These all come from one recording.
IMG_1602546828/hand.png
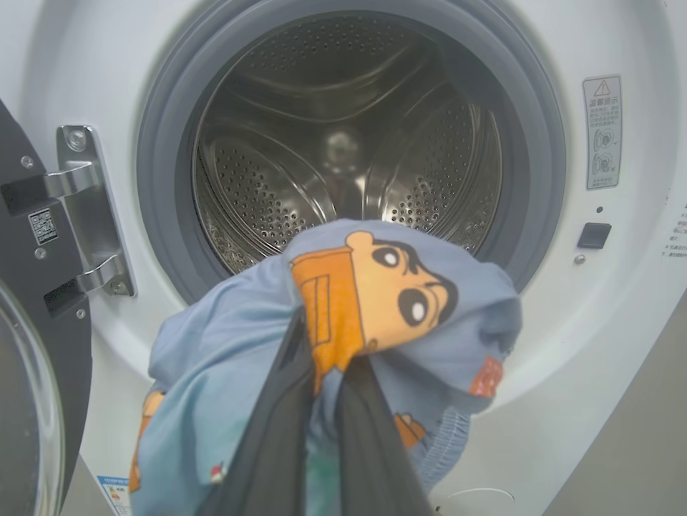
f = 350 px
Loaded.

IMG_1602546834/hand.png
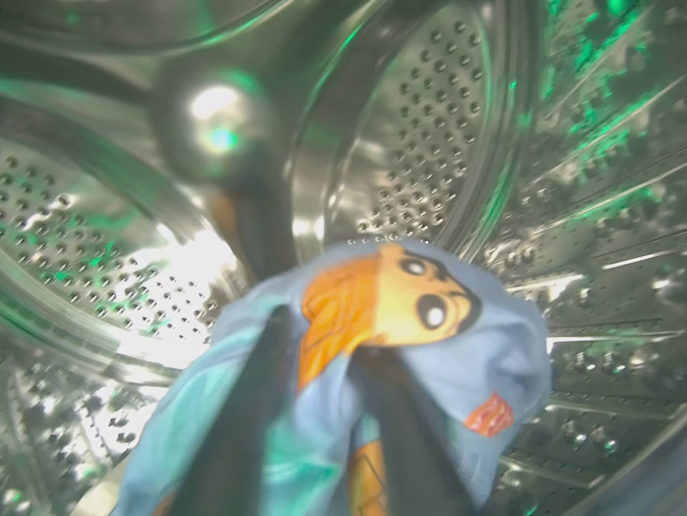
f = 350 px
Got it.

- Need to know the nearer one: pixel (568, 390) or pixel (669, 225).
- pixel (669, 225)
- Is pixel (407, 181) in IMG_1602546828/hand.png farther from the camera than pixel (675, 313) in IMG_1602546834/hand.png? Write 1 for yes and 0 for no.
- 1
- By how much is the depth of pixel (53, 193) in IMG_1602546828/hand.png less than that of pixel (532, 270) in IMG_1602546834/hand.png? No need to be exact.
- 0.05 meters
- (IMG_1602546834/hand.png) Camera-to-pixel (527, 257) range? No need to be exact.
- 0.27 meters
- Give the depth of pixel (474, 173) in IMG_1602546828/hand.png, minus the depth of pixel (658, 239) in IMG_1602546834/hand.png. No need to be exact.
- 0.40 meters
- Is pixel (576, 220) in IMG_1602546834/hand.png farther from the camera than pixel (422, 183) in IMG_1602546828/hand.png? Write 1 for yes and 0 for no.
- 0
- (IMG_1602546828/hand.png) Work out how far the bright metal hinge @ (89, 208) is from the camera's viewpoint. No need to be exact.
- 0.26 meters
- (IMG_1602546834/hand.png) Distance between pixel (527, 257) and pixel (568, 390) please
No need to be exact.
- 0.10 meters
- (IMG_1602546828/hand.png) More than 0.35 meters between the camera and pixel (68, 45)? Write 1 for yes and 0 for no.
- 0
